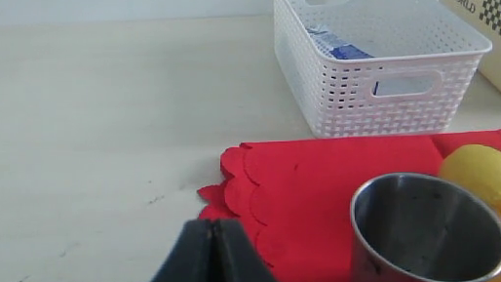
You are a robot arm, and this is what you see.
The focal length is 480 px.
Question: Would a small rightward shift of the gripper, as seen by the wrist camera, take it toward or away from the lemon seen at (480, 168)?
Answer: Toward

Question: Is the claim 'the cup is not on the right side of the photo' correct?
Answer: No

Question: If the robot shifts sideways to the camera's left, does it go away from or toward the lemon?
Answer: Away from

